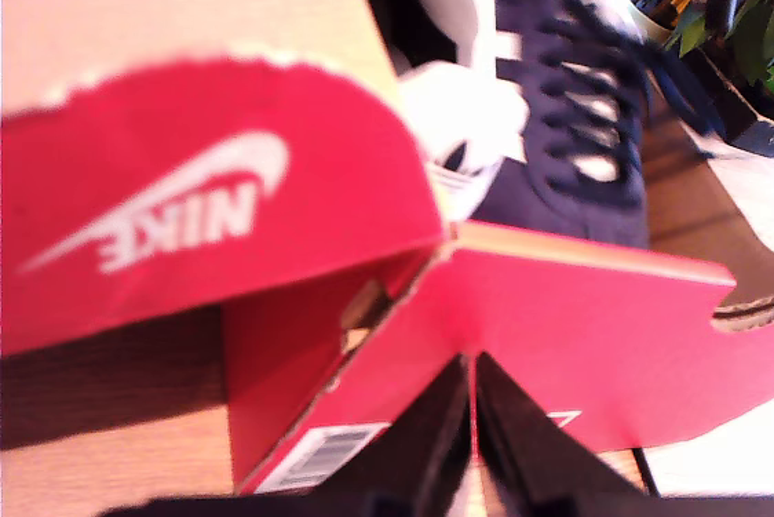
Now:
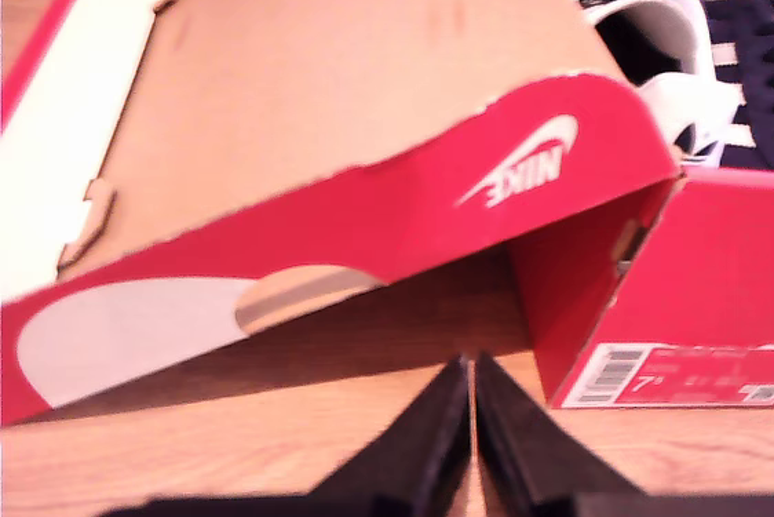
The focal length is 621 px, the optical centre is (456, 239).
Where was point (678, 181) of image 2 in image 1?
[444, 245]
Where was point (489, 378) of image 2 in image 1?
on the gripper
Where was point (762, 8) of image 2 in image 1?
[550, 0]
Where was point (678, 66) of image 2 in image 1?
[455, 53]
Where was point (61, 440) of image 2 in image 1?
out of view
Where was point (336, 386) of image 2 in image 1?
out of view
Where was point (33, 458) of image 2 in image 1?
out of view
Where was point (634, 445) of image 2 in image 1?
out of view
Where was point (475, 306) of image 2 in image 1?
[152, 333]
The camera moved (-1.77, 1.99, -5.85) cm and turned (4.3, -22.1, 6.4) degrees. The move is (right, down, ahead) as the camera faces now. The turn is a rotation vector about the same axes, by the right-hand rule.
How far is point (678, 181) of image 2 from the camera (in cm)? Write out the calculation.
Match in image 1: (444, 245)
Lens distortion: small
Corrected for the turn = (444, 245) rotated by (-4.3, 22.1, -6.4) degrees = (698, 282)
Shift in y = 282 - 181 = 101 px
Pixels from centre = 282 - 239 = 43 px
Depth = (focal length * move down - pixels from centre * move ahead) / shift = (621 * 1.99 - 43 * (-5.85)) / 101 = (1235.79 - (-251.55)) / 101 = 1487.34 / 101 = 14.7 cm
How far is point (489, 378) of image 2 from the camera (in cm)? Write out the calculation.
Match in image 1: it moves with the camera, so can't triangulate
Depth ≈ 11.6 cm
